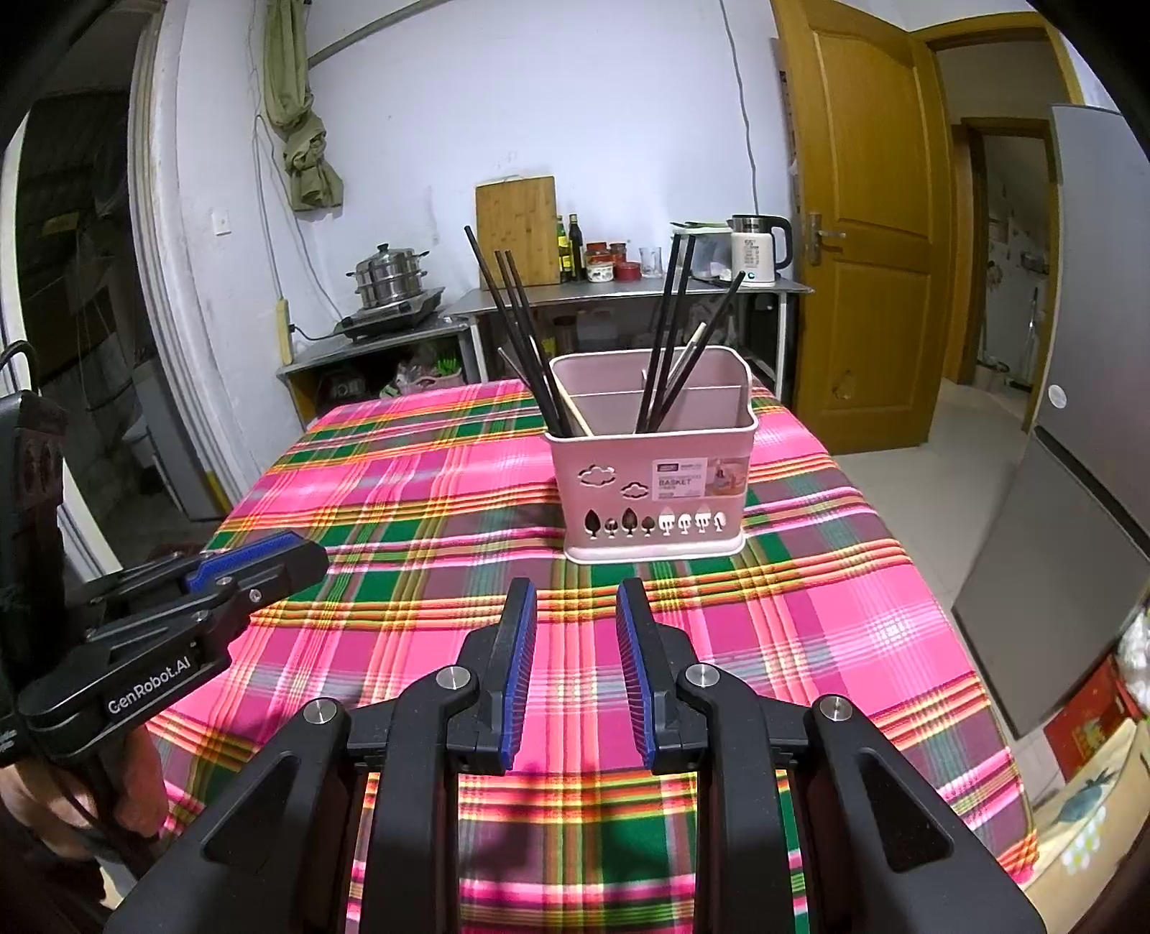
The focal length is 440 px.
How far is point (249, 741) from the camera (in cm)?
21.6
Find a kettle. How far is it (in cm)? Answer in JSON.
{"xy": [752, 241], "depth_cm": 113.5}
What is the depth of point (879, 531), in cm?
31.8
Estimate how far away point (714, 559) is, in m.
0.332
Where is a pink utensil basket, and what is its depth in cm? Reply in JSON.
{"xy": [665, 494], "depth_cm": 31.3}
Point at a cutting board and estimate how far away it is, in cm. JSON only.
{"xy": [517, 212], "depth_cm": 144.2}
